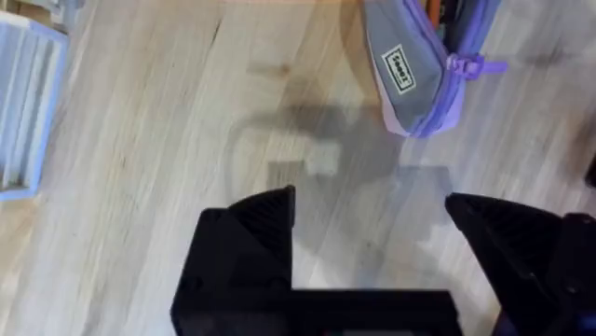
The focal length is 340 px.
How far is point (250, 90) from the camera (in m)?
0.363
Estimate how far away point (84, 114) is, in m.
0.379
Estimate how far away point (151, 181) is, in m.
0.378
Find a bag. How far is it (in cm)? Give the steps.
Location: (425, 66)
Endpoints: (375, 70), (483, 59)
Size in the image = √((483 - 375)² + (70 - 59)²) = 109 px
Physical size ≈ 9.1 cm
Distance = focal length × physical size / size in the image = 340 × 9.1 / 109 = 28.4 cm
